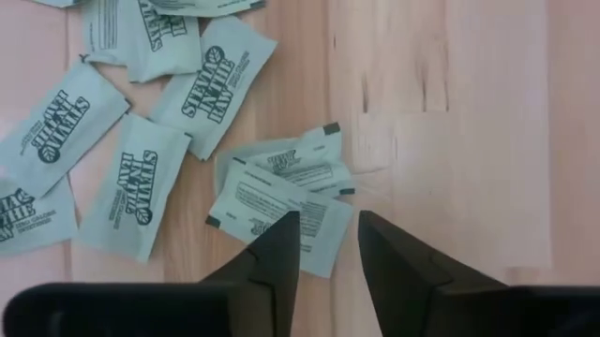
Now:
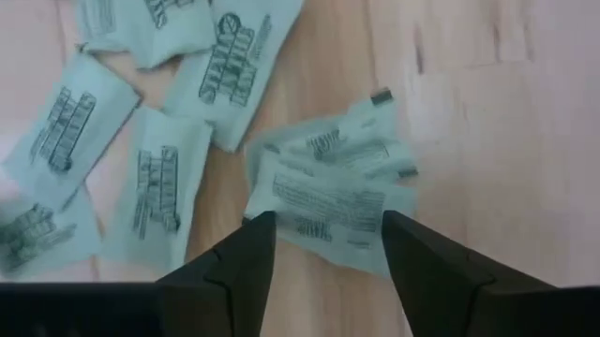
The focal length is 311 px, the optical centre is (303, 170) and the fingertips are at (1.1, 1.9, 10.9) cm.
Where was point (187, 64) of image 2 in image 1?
[175, 83]
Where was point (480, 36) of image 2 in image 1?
[412, 89]
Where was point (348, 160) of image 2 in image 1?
[300, 176]
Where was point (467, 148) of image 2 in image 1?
[395, 175]
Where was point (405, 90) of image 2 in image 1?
[351, 124]
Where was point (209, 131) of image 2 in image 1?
[187, 141]
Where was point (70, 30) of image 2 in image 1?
[75, 42]
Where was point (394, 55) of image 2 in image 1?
[345, 96]
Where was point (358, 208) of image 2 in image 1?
[304, 215]
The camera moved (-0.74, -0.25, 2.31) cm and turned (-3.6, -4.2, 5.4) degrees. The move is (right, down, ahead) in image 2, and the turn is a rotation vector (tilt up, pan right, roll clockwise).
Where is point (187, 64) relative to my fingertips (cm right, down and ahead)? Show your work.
Same point in image 1: (175, 83)
Lens distortion: small
With the camera's turn undone = (175, 83) rotated by (3.6, 4.2, -5.4) degrees = (190, 76)
Shift in y = 76 - 64 = 12 px
Pixels from centre = 76 - 170 = -94 px
Depth = (focal length · move down - pixels from centre · move ahead) / shift = (311 · (-0.25) - (-94) · 2.31) / 12 = (-77.75 - (-217.14)) / 12 = 139.39 / 12 = 11.6 cm
Right of the camera = (x - centre x) · depth / focal length = (187 - 303) · 11.6 / 311 = -4.3 cm
Down from the camera = (y - centre y) · depth / focal length = (64 - 170) · 11.6 / 311 = -4.0 cm
From the fingertips = (right, down, depth) - fingertips = (-4.3, -4.0, 11.6) - (1.1, 1.9, 10.9) = (-5.4, -5.9, 0.7) cm
Would closing now pinch that exact spot? no
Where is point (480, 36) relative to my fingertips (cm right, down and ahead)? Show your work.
Same point in image 1: (412, 89)
Lens distortion: small
With the camera's turn undone = (412, 89) rotated by (3.6, 4.2, -5.4) degrees = (431, 54)
Shift in x = 431 - 480 = -49 px
Pixels from centre = 431 - 303 = 128 px
Depth = (focal length · move right - pixels from centre · move ahead) / shift = (311 · (-0.74) - 128 · 2.31) / (-49) = (-230.14 - 295.68) / (-49) = -525.82 / (-49) = 10.7 cm
Right of the camera = (x - centre x) · depth / focal length = (480 - 303) · 10.7 / 311 = 6.1 cm
Down from the camera = (y - centre y) · depth / focal length = (36 - 170) · 10.7 / 311 = -4.6 cm
From the fingertips = (right, down, depth) - fingertips = (6.1, -4.6, 10.7) - (1.1, 1.9, 10.9) = (5.0, -6.5, -0.2) cm
Would closing now pinch that exact spot? no
